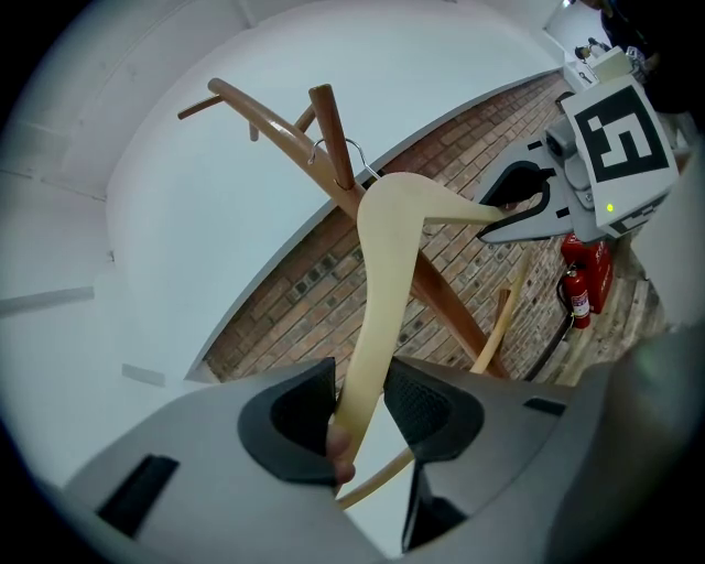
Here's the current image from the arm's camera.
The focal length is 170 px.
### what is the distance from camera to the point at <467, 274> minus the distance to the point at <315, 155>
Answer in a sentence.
Relative to the point at <315, 155>, the point at <467, 274> is further back by 43.1 cm.

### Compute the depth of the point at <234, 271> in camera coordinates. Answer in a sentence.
Seen from the camera, the point at <234, 271> lies at a depth of 46.1 cm.

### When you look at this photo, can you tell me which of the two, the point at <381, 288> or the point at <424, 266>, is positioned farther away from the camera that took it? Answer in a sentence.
For the point at <381, 288> versus the point at <424, 266>, the deeper object is the point at <424, 266>.

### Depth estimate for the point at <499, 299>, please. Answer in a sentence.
The distance from the camera to the point at <499, 299> is 19.0 cm.

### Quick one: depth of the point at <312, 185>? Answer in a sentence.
The distance between the lens and the point at <312, 185> is 43.3 cm.

